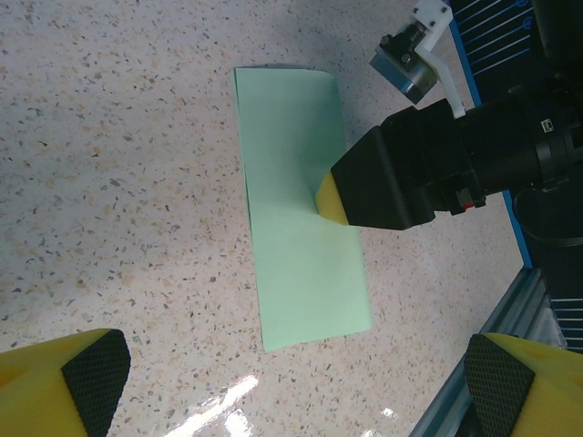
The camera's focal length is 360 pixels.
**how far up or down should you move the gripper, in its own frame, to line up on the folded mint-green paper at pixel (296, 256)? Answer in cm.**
down by 6.7

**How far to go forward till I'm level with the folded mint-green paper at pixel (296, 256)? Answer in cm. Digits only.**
14.6

